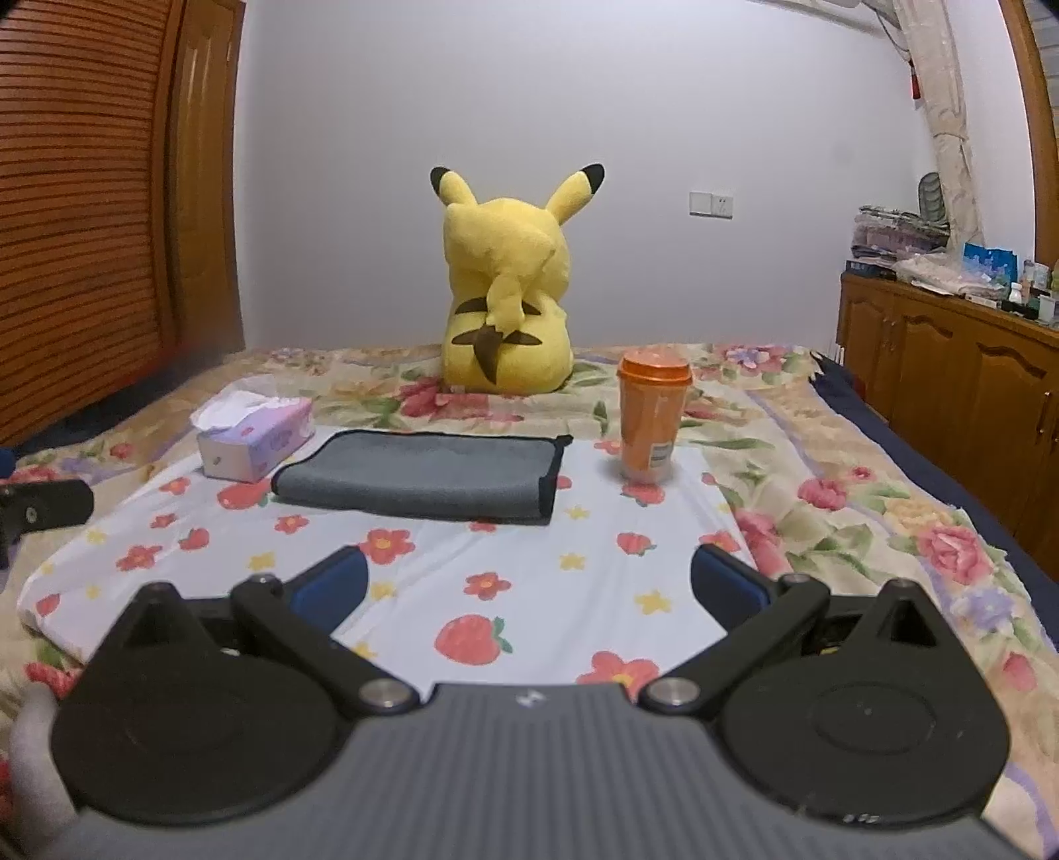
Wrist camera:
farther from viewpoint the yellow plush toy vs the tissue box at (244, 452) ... the yellow plush toy
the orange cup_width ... 7 cm
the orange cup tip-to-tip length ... 15 cm
